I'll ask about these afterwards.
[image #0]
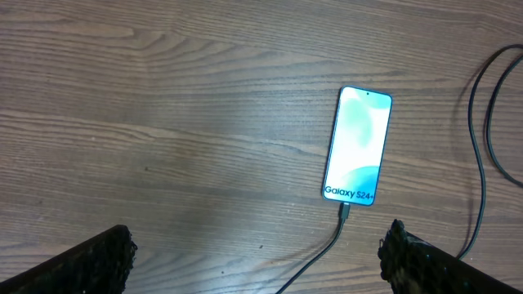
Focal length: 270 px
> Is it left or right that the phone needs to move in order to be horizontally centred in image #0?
left
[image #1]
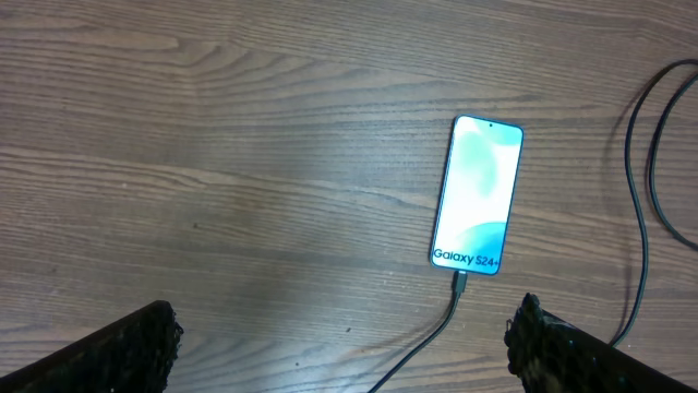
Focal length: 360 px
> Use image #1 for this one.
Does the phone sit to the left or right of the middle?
right
